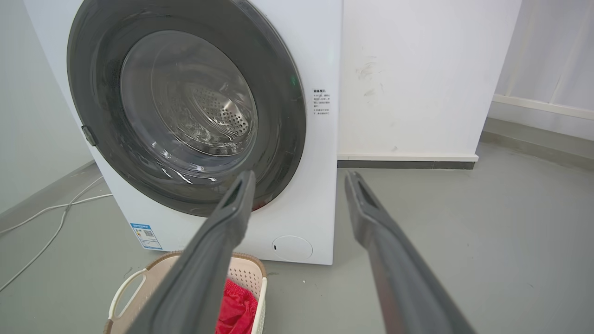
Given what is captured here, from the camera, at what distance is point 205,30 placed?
374mm

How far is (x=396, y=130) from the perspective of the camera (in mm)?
1037

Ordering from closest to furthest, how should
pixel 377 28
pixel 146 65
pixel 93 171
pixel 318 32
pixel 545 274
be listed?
pixel 318 32, pixel 146 65, pixel 545 274, pixel 377 28, pixel 93 171

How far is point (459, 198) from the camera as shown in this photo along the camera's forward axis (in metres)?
0.907

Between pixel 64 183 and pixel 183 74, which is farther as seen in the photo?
pixel 64 183

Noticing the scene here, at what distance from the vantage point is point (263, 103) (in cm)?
42.0

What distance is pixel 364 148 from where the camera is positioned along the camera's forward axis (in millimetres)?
1111

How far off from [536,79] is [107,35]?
1842 millimetres

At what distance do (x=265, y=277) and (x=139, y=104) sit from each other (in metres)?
0.483

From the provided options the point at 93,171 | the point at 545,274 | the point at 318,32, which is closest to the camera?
the point at 318,32

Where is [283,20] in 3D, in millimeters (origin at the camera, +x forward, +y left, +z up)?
(368, 18, 233)

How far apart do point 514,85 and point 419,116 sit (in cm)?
79.8

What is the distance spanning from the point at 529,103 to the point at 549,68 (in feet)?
0.628

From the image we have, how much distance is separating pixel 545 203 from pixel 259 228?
42.35 inches

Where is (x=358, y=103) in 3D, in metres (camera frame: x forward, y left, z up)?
(1.005, -0.281, 0.274)

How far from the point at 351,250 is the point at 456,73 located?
79.0 cm

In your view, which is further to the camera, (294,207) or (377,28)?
(377,28)

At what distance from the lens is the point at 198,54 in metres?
0.444

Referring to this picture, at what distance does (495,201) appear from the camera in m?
0.875

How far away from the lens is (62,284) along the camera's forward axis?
0.689 m

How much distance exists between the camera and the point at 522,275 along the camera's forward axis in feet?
2.001

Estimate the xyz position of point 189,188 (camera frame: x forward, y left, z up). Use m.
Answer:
(0.550, 0.249, -0.052)

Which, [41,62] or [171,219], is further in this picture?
[41,62]
